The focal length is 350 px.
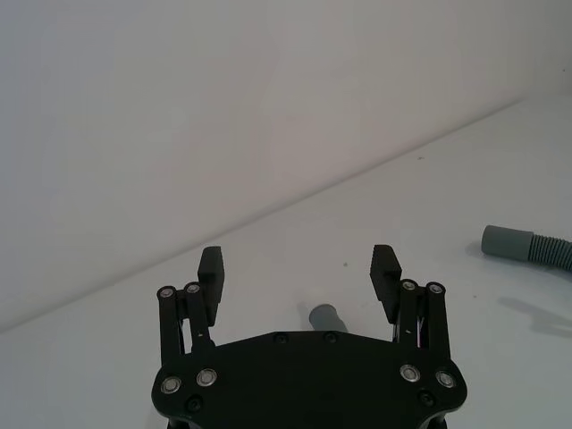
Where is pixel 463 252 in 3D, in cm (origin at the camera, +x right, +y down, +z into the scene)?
(19.3, 4.8, 38.4)

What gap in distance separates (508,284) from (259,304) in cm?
25.2

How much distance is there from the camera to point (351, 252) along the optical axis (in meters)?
0.434

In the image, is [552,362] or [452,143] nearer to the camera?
[552,362]

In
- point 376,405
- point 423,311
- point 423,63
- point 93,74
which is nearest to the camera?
point 376,405

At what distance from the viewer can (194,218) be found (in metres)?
0.507

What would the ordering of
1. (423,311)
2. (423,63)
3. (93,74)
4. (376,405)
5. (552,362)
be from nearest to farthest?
1. (376,405)
2. (423,311)
3. (552,362)
4. (93,74)
5. (423,63)

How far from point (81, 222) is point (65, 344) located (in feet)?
0.480

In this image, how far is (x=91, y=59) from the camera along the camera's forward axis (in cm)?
37.0

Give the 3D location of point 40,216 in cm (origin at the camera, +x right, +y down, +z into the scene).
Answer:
(-30.1, 0.9, 42.6)

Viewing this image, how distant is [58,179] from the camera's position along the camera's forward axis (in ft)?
1.363

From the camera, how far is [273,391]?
0.326 ft

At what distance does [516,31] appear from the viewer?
59.9 cm

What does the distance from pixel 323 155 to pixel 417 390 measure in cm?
48.8

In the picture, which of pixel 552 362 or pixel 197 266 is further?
pixel 197 266

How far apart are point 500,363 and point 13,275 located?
0.540 meters

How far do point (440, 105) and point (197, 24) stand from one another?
425 millimetres

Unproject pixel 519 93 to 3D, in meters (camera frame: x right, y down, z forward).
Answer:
(0.449, -0.224, 0.675)

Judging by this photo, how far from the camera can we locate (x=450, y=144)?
615 millimetres

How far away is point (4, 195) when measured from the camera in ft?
1.309

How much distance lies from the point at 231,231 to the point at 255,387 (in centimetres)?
44.9

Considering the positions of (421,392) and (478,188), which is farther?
(478,188)

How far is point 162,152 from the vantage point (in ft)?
1.450
